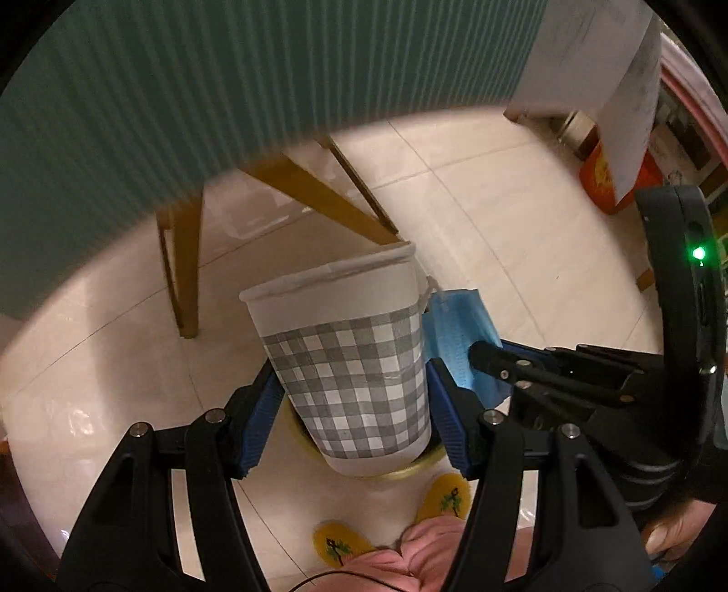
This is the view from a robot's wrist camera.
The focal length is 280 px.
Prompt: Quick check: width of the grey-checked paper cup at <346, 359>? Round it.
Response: 6 cm

